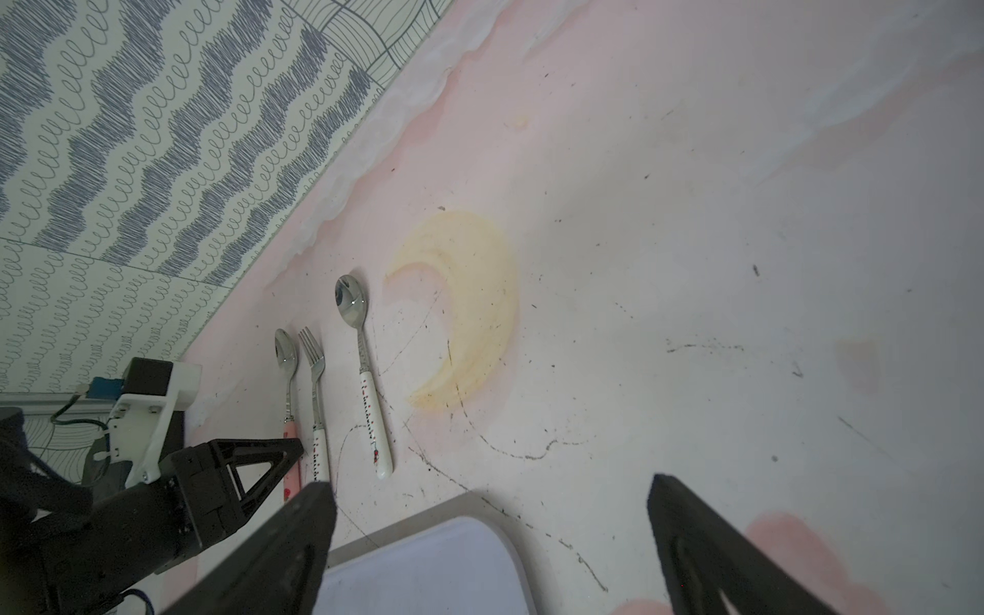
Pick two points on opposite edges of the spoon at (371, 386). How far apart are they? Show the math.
Actual size ≈ 17.2 cm
Opposite edges: (345, 274), (391, 471)
Size in the image = √((391 − 345)² + (471 − 274)²) = 202 px
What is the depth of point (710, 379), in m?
0.163
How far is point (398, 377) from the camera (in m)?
0.287
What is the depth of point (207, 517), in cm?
25.1
